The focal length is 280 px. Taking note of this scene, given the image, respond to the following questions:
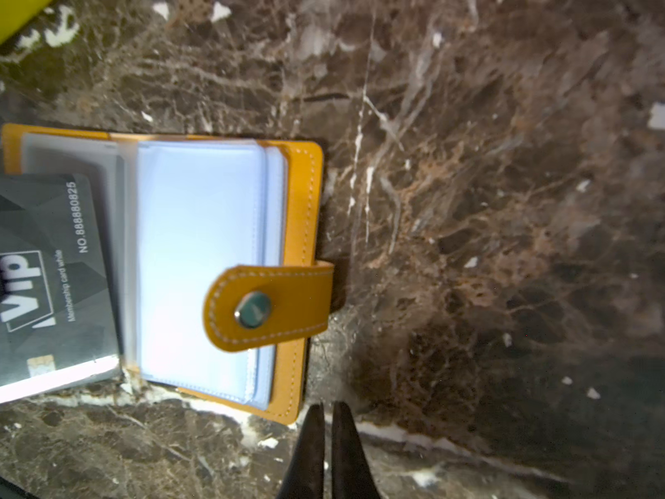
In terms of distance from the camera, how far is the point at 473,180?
94 millimetres

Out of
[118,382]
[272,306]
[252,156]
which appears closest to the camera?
[272,306]

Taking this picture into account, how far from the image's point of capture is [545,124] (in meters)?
0.089

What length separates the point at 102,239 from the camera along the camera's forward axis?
12.2 cm

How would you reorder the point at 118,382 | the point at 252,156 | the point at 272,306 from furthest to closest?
the point at 118,382 > the point at 252,156 > the point at 272,306

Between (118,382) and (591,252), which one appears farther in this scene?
(118,382)

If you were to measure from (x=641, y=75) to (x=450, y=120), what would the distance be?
5.0 centimetres

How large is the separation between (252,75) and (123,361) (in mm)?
133

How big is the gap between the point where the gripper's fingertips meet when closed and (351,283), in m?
0.045

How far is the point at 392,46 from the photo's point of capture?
97mm

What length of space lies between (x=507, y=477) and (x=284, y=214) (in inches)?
4.72

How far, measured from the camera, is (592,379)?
90 millimetres

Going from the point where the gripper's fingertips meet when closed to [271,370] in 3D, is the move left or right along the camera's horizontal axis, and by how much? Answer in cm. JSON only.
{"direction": "left", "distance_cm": 2.1}

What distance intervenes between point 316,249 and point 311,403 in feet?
0.197

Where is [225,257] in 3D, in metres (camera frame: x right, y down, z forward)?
(-0.042, 0.003, 0.107)

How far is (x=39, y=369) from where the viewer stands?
0.113 m

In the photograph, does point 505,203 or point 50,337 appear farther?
point 50,337

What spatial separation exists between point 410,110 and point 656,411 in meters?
0.118

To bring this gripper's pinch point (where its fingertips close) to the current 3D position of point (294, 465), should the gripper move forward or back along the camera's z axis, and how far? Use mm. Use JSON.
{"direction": "back", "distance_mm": 29}

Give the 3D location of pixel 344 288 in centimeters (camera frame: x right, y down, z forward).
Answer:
(0.4, 1.4, 10.8)

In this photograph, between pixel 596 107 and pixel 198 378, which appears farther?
pixel 198 378

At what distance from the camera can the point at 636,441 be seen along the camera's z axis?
0.089m

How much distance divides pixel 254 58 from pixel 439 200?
86 mm

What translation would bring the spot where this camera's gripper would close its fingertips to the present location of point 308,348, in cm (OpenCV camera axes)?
(-0.7, -1.5, 2.1)

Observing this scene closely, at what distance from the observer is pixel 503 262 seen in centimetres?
9.4

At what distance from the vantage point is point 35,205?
109 mm

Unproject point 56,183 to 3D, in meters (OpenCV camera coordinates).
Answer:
(-0.112, -0.025, 0.112)
